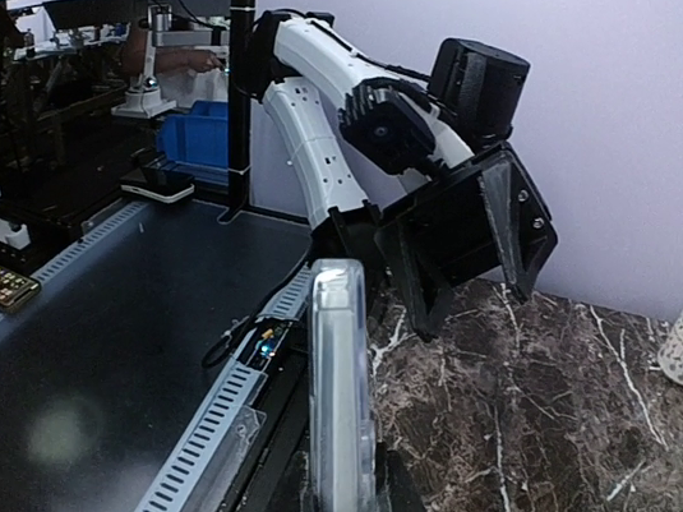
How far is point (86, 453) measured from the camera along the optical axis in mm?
354

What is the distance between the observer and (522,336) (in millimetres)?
573

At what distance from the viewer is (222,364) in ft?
1.583

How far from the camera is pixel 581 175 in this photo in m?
0.605

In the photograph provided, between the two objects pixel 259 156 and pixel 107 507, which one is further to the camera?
pixel 259 156

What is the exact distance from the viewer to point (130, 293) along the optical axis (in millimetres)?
564

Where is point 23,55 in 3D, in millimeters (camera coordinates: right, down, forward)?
(-2326, -1447, 2373)

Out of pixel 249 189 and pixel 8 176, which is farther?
pixel 8 176

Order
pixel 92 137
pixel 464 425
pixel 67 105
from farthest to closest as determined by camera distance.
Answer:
pixel 92 137 > pixel 67 105 > pixel 464 425

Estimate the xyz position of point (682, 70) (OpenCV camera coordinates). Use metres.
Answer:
(0.511, -0.274, 0.475)

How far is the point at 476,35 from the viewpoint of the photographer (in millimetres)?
550

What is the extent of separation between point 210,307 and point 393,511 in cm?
52.8

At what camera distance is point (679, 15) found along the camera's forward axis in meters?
0.437

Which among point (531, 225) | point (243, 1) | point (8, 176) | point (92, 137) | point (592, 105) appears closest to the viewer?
point (531, 225)

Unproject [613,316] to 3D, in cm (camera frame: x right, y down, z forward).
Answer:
(45.1, 10.1, 62.6)

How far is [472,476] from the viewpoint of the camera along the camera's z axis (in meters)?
0.388

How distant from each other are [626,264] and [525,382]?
33.6 centimetres

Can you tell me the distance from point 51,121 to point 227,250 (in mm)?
3110

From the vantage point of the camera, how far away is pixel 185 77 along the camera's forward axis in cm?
111.1

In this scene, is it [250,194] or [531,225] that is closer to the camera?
[531,225]

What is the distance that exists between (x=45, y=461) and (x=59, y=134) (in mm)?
3302

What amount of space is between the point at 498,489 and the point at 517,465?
4.0cm

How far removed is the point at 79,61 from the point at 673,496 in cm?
416.9
